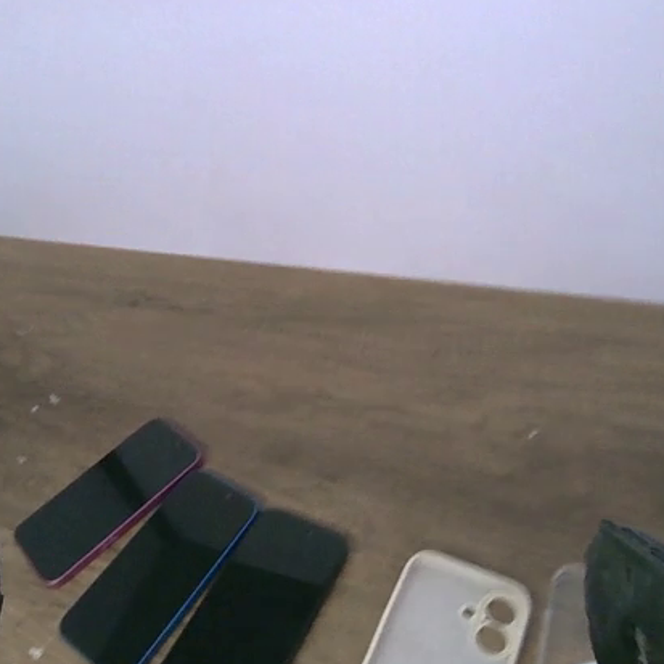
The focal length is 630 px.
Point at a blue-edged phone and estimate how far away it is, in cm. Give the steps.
Location: (131, 610)
Opposite edges: (88, 659), (235, 488)
Apparent span = √((235 - 88)² + (659 - 488)²) = 225 px
Physical span ≈ 14.6 cm
Depth = focal length · physical span / apparent span = 630 · 14.6 / 225 = 40.9 cm
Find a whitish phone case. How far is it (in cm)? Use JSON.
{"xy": [444, 647], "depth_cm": 36.2}
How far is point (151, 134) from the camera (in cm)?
63.8
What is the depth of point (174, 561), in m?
0.434
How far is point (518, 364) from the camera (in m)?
0.513
